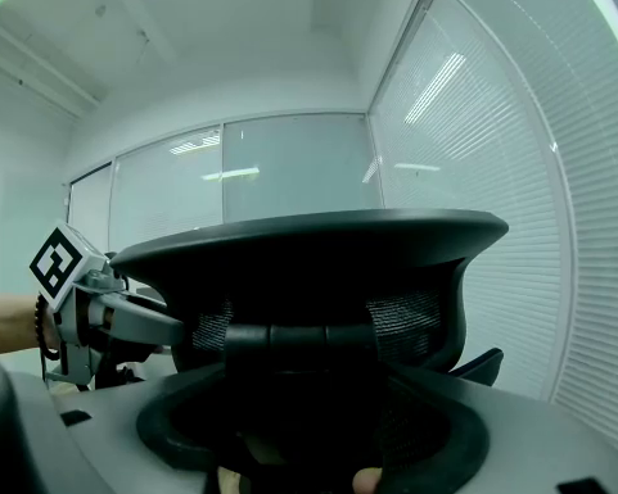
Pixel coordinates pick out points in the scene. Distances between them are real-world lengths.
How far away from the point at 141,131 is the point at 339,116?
1993 millimetres

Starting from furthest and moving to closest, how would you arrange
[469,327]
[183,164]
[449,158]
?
[183,164] > [449,158] > [469,327]

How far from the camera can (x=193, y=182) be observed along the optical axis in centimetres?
146.6

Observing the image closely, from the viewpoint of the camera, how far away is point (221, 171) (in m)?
1.48

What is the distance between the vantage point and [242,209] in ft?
4.80

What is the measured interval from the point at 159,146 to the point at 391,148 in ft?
6.65

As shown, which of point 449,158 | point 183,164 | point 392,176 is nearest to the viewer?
point 449,158

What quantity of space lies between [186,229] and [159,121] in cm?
126.2

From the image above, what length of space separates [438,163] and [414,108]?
1.326 feet

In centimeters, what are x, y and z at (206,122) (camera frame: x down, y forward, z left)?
(-116.5, 151.1, 92.5)

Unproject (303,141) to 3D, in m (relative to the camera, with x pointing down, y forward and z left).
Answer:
(-0.889, 1.547, 0.039)

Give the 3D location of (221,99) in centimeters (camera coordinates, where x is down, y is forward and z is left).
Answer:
(-144.4, 155.1, 81.9)

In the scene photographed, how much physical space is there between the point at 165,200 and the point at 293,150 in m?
1.18

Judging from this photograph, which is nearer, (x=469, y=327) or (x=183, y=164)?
(x=469, y=327)

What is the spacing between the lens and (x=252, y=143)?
4.999ft

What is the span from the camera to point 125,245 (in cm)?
138.9

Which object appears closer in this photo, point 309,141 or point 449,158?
point 449,158

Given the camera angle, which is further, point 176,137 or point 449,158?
point 176,137

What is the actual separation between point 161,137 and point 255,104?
956 mm

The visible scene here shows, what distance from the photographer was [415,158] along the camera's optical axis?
102.3 cm

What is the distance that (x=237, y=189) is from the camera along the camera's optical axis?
1.48 metres

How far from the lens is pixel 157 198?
1.44 metres

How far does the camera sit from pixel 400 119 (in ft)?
3.64
